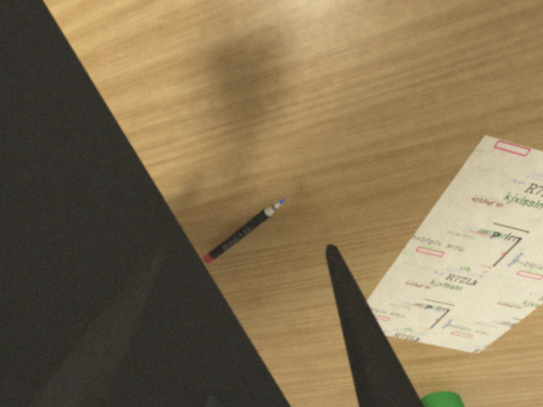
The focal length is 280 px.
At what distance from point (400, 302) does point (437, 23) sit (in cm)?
31.2

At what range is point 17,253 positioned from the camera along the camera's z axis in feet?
5.207

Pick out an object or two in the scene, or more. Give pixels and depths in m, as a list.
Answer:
- pen (241, 232): 0.297 m

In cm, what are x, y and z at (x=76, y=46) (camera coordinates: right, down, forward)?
(-15.2, -12.3, 21.2)

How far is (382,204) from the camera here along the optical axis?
28.2 cm

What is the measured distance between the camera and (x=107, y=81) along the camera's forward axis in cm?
22.6

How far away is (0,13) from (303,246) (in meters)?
1.353

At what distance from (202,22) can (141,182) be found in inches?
48.21

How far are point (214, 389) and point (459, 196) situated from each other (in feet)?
9.184

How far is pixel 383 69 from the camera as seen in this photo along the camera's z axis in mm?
214

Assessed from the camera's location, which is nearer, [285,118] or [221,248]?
[285,118]

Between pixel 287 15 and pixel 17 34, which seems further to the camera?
pixel 17 34

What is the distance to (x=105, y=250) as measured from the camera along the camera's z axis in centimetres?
154.7

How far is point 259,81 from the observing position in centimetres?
22.2

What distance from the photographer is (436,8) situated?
0.192 m

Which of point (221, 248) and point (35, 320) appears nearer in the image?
point (221, 248)

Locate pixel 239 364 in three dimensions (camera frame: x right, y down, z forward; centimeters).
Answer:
(-24.9, 127.2, 218.0)

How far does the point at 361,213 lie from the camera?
0.289 meters
